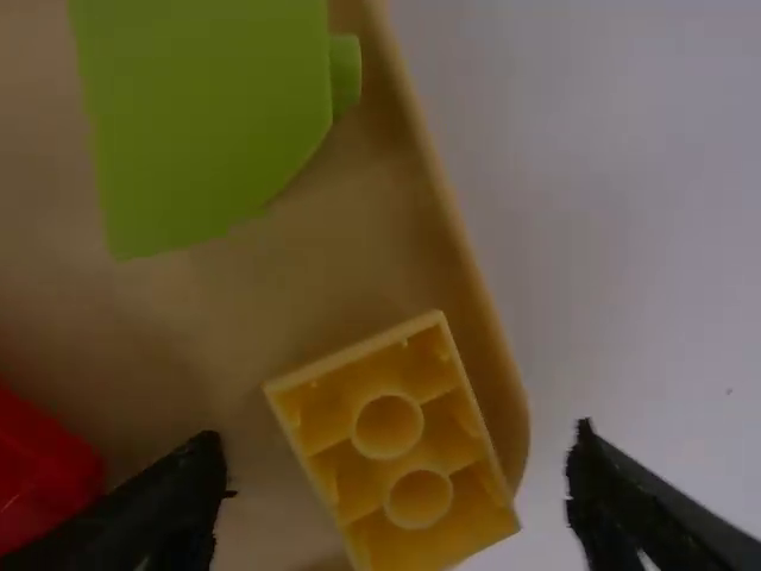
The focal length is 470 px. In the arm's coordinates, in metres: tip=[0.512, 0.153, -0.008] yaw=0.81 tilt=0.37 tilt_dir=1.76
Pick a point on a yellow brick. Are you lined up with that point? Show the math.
Yellow brick: pixel (419, 497)
Where the gripper would land: (393, 458)
Offset right in the picture ≈ 0.003 m
Offset up in the picture ≈ -0.004 m
Picture right, in the arm's axes = (cos(yaw), sin(yaw)) = (cos(0.81), sin(0.81)) = (0.689, 0.724)
Picture up, in the arm's axes = (-sin(yaw), cos(yaw)) = (-0.724, 0.689)
Move = offset right × picture right + offset up × picture up = 0.003 × (0.689, 0.724) + (-0.004) × (-0.724, 0.689) = (0.005, -0.001) m
Goal = tip + move = (0.512, 0.153) + (0.005, -0.001) = (0.517, 0.152) m
Distance to move = √(0.005² + (-0.001)²) = 0.005 m
Lined up (within 0.02 m)? 0.005 < 0.02, so yes
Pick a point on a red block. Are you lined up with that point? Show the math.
Red block: pixel (42, 465)
Where the gripper would land: (393, 458)
Offset right in the picture ≈ -0.059 m
Offset up in the picture ≈ 0.010 m
Picture right, in the arm's axes = (cos(yaw), sin(yaw)) = (cos(0.81), sin(0.81)) = (0.689, 0.724)
Picture up, in the arm's axes = (-sin(yaw), cos(yaw)) = (-0.724, 0.689)
Move = offset right × picture right + offset up × picture up = -0.059 × (0.689, 0.724) + 0.010 × (-0.724, 0.689) = (-0.048, -0.036) m
Goal = tip + move = (0.512, 0.153) + (-0.048, -0.036) = (0.464, 0.117) m
Distance to move = √((-0.048)² + (-0.036)²) = 0.060 m
Lined up (within 0.02 m)? 0.060 ≥ 0.02, so no
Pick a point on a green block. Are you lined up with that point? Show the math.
Green block: pixel (215, 119)
Where the gripper would land: (393, 458)
Offset right in the picture ≈ -0.027 m
Offset up in the picture ≈ 0.060 m
Picture right, in the arm's axes = (cos(yaw), sin(yaw)) = (cos(0.81), sin(0.81)) = (0.689, 0.724)
Picture up, in the arm's axes = (-sin(yaw), cos(yaw)) = (-0.724, 0.689)
Move = offset right × picture right + offset up × picture up = -0.027 × (0.689, 0.724) + 0.060 × (-0.724, 0.689) = (-0.062, 0.022) m
Goal = tip + move = (0.512, 0.153) + (-0.062, 0.022) = (0.450, 0.175) m
Distance to move = √((-0.062)² + 0.022²) = 0.066 m
Lined up (within 0.02 m)? 0.066 ≥ 0.02, so no
